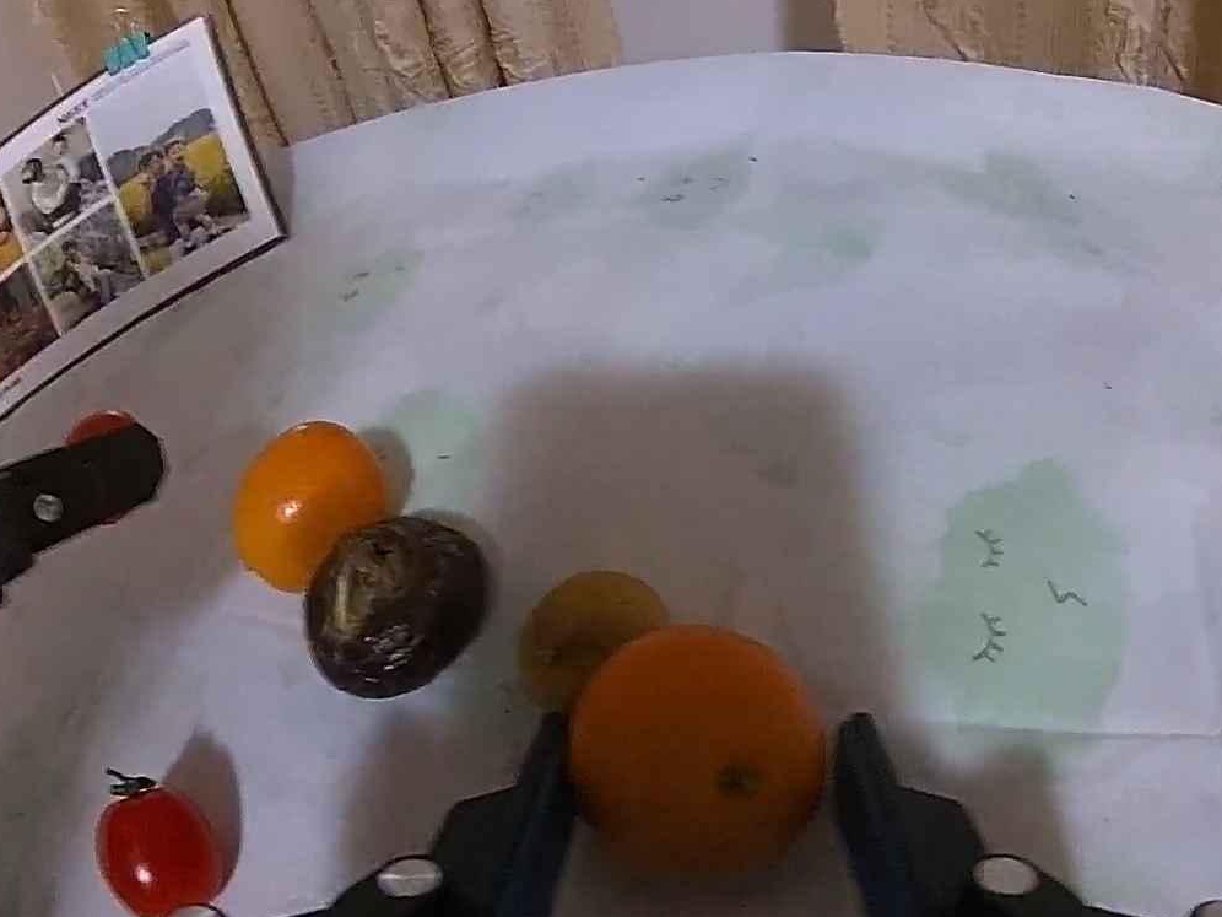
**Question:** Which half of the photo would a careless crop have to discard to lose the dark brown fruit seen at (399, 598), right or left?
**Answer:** left

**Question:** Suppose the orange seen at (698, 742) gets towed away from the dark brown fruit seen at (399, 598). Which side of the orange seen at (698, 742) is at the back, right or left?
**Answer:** left

